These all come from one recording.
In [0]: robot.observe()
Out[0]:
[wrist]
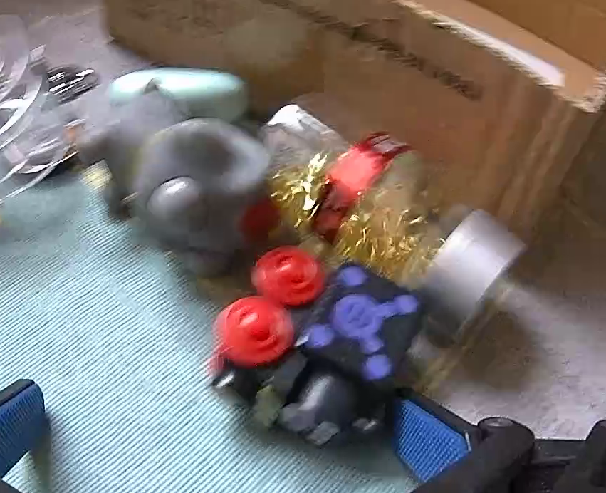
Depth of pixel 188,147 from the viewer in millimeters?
roughly 150 mm
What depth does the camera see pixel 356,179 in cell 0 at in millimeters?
roughly 161 mm
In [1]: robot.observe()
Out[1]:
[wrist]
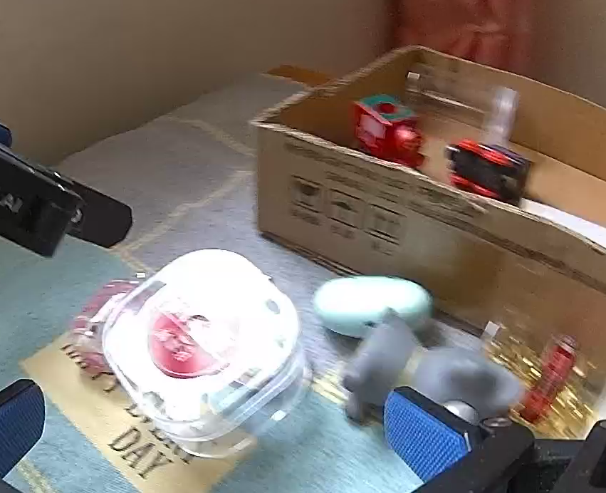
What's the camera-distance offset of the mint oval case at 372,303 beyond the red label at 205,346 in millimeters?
roughly 52 mm
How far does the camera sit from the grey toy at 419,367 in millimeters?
roughly 213 mm
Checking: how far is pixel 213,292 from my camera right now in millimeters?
roughly 219 mm
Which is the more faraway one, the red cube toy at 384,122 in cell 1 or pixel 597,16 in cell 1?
pixel 597,16 in cell 1
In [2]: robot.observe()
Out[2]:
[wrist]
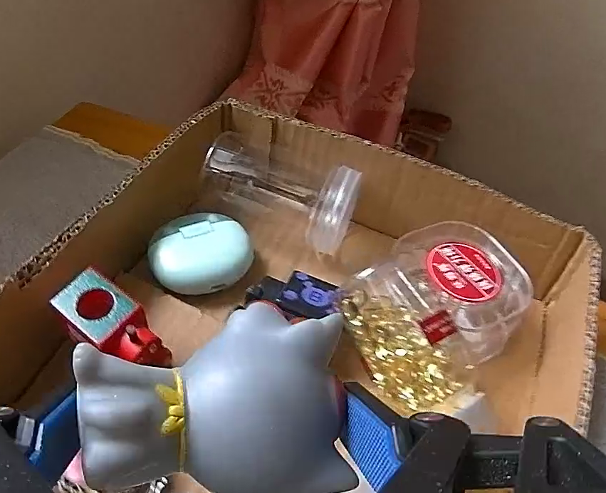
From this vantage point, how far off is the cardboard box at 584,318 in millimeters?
roughly 243 mm
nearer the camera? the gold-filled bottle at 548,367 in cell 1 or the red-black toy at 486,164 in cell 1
the gold-filled bottle
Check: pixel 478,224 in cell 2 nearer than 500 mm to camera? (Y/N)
Y
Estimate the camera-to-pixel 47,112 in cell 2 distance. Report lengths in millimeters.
roughly 490 mm
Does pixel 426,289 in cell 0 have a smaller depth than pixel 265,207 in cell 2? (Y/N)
Y
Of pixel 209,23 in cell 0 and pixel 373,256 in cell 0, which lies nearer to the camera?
pixel 373,256 in cell 0
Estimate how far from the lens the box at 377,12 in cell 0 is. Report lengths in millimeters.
roughly 171 mm
